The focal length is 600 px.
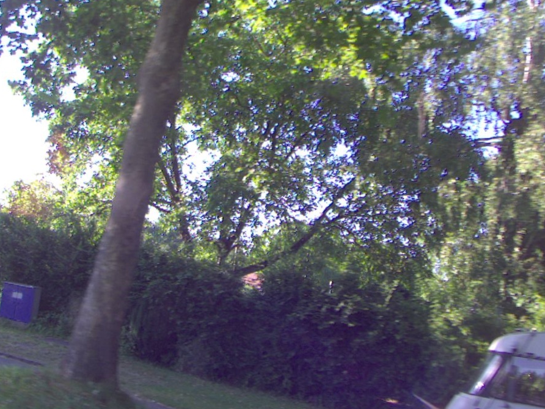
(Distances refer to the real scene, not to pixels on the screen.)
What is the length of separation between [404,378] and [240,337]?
4.61m

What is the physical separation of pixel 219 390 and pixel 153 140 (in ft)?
29.1

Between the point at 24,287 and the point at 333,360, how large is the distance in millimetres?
10083

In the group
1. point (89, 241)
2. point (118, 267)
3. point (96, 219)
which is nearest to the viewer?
point (118, 267)

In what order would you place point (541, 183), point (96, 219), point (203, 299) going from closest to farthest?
point (541, 183) → point (203, 299) → point (96, 219)

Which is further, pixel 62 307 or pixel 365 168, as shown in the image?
pixel 62 307

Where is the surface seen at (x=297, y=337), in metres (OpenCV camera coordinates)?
(0.64, 3.34, 15.69)

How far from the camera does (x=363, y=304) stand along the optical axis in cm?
1482

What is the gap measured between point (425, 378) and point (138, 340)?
25.7 feet

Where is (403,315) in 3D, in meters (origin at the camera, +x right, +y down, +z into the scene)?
(3.08, 2.56, 14.57)

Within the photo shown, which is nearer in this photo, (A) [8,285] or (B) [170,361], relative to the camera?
(B) [170,361]

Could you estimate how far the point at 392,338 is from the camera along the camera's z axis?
47.3 feet

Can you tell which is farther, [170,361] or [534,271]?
[170,361]

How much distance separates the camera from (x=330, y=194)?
22.0 meters

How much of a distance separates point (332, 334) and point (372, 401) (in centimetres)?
188

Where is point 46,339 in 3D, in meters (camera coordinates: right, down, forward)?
(-6.59, 3.74, 16.69)

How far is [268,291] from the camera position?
52.9ft

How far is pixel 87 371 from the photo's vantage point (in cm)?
653

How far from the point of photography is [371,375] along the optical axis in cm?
1489

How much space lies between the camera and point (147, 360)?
17.0 metres

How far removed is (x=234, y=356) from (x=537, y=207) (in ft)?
27.5

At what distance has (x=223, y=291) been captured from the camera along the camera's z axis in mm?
15930

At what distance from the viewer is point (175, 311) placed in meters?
17.1
